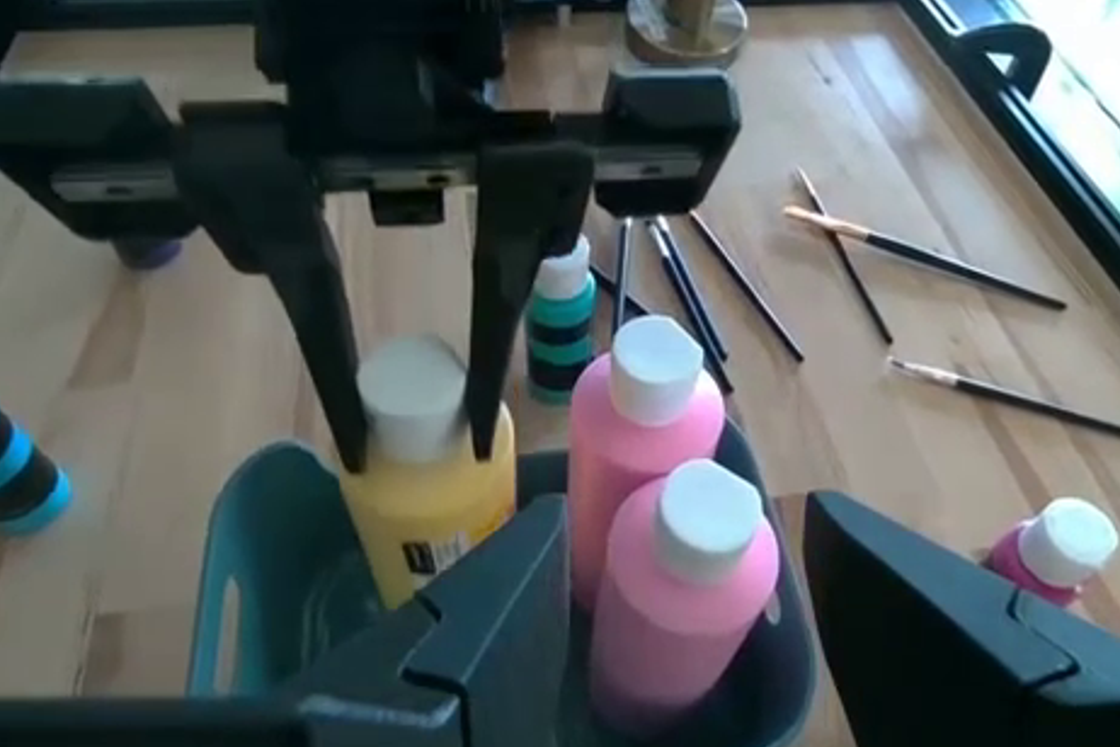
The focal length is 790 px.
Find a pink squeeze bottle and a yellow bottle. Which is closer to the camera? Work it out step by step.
Pink squeeze bottle: pixel (1055, 551), depth ≈ 28.0 cm
Yellow bottle: pixel (430, 498), depth ≈ 20.1 cm
Comparison: 20.1 < 28.0
Answer: yellow bottle
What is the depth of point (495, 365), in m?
0.198
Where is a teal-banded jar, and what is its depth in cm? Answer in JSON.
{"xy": [558, 314], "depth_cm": 36.3}
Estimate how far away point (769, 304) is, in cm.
47.2
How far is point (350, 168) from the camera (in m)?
0.205
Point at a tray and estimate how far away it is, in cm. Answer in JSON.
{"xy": [284, 566], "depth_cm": 32.2}
